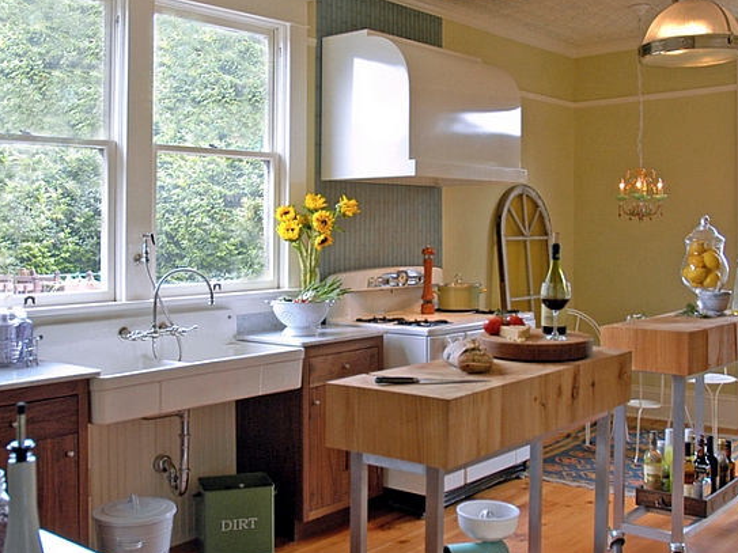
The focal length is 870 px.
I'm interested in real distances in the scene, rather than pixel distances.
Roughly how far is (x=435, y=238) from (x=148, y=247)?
92.7 inches

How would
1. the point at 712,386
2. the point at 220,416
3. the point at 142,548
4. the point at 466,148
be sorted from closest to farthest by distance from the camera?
the point at 142,548 < the point at 220,416 < the point at 466,148 < the point at 712,386

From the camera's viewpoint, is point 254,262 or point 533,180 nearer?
point 254,262

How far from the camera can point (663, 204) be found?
704cm

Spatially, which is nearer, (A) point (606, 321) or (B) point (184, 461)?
(B) point (184, 461)

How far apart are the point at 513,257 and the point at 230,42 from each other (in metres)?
3.04

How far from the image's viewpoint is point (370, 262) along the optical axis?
5.32m

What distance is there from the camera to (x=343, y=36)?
4.92 metres

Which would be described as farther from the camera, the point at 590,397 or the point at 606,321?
the point at 606,321

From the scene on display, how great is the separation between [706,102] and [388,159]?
10.7 feet

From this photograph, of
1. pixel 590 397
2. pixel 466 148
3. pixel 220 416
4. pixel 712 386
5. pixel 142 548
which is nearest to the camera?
pixel 590 397

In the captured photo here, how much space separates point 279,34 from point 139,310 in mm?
1765

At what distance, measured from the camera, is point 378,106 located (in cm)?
481

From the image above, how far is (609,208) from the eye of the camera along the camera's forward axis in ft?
24.0

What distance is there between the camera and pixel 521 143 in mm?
6258

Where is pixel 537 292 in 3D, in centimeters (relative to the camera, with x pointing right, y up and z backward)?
(131, -13, -683)

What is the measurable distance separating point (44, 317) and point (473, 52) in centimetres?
382

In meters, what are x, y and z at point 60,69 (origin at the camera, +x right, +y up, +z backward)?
(-1.35, 0.91, -3.77)

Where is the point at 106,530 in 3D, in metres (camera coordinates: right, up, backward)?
(-1.05, -1.01, -3.44)

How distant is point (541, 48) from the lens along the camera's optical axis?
7.05 metres

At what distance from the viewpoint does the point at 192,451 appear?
4255mm

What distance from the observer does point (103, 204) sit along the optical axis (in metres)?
3.96
